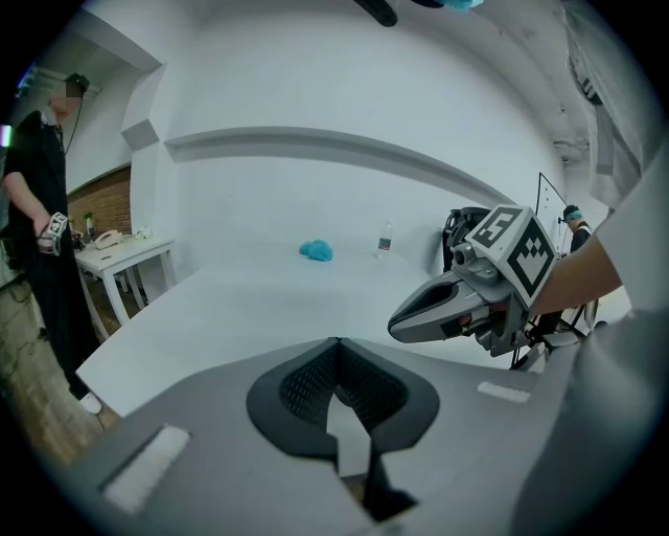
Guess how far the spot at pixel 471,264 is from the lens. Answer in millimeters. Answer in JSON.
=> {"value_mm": 142}
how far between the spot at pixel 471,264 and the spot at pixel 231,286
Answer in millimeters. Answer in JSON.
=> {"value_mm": 536}
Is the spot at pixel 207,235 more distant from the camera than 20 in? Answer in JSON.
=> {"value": true}
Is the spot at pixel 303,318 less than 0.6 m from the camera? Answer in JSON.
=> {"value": true}
